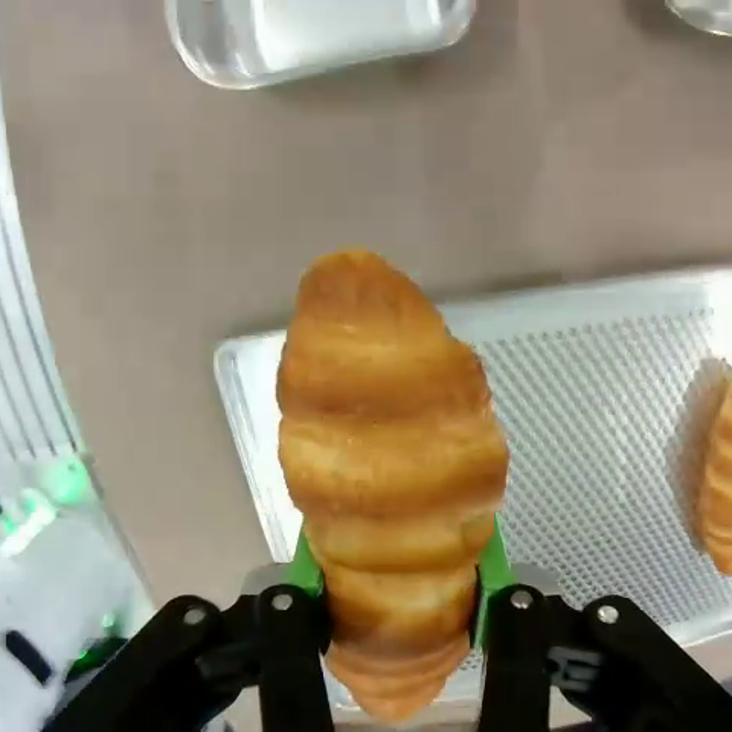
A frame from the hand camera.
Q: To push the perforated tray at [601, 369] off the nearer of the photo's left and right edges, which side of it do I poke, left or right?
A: left
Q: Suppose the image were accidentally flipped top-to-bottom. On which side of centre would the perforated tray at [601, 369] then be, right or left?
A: right
